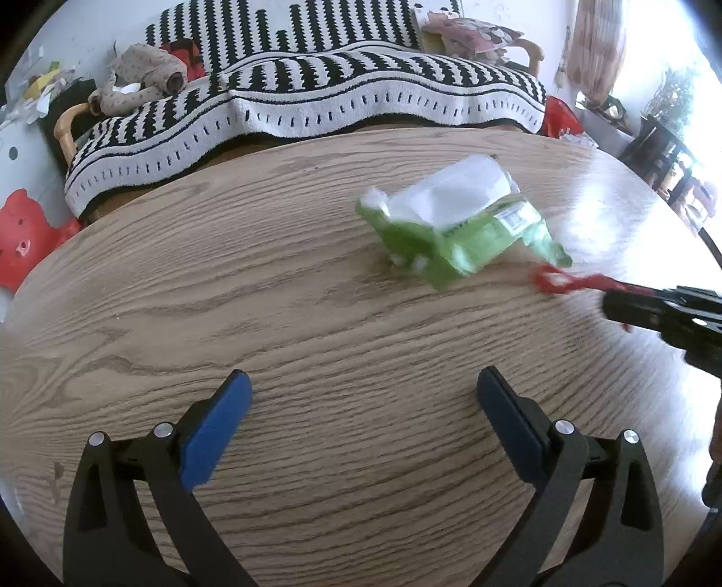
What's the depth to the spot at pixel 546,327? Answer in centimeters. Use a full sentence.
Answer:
Seen from the camera, the spot at pixel 546,327 lies at a depth of 13.0 cm.
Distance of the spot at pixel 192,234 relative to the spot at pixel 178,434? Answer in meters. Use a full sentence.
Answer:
The straight-line distance between the spot at pixel 178,434 and the spot at pixel 192,234 is 0.161 m.
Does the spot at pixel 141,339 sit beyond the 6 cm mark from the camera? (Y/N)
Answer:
Y
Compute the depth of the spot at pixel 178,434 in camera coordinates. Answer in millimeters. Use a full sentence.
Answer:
Measured from the camera, the spot at pixel 178,434 is 63 mm away.
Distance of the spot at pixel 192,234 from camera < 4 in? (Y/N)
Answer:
N
